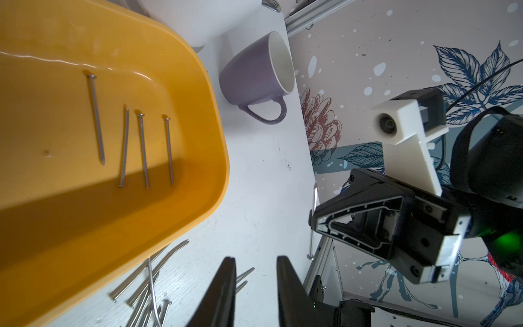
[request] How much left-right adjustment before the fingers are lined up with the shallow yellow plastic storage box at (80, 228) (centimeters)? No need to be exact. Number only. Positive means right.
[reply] -14
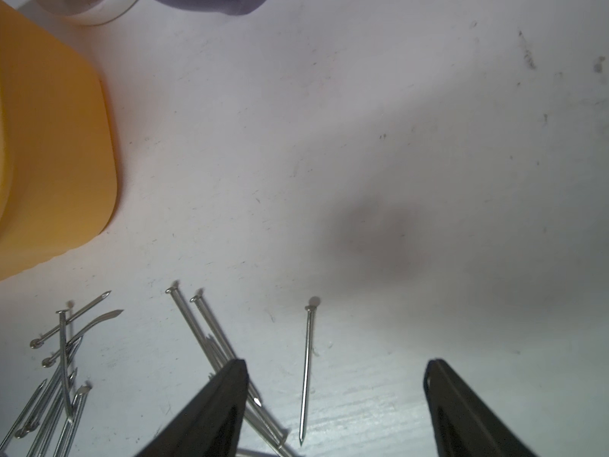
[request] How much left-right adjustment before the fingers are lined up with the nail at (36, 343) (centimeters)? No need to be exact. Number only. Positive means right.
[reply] -23
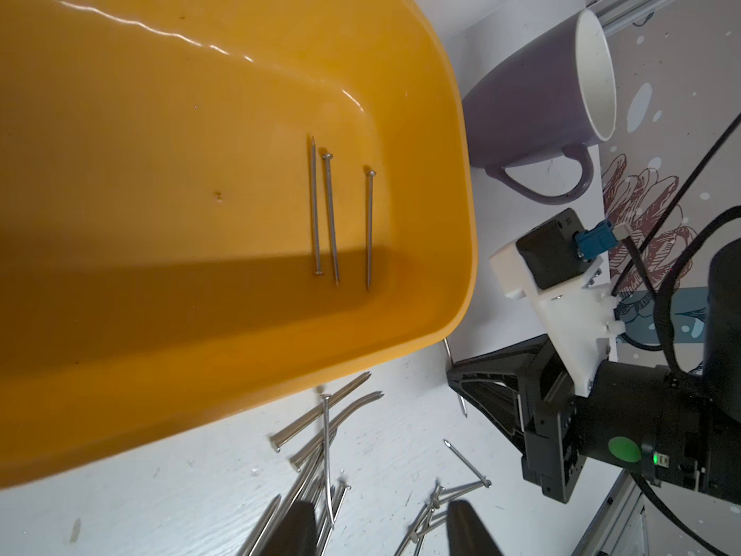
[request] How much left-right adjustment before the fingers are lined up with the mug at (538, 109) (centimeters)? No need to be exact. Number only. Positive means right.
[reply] 11
